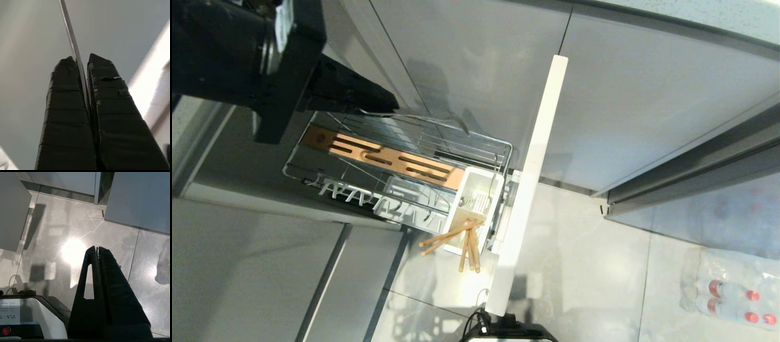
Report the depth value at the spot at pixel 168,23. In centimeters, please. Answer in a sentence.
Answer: The depth at the spot at pixel 168,23 is 24.3 centimeters.
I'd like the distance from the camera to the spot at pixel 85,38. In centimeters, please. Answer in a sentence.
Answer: The distance between the lens and the spot at pixel 85,38 is 29.3 centimeters.
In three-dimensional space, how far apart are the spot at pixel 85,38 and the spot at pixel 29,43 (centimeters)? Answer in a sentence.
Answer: In the real scene, the spot at pixel 85,38 and the spot at pixel 29,43 are separated by 8.1 centimeters, point to point.
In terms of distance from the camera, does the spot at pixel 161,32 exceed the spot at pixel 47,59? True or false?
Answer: false
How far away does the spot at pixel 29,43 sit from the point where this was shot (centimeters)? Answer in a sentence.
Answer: Along the camera's viewing axis, the spot at pixel 29,43 is 34.7 centimeters out.
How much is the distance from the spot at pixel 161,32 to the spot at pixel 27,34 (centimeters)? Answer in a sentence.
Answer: Going straight from the spot at pixel 161,32 to the spot at pixel 27,34 covers 16.0 centimeters.
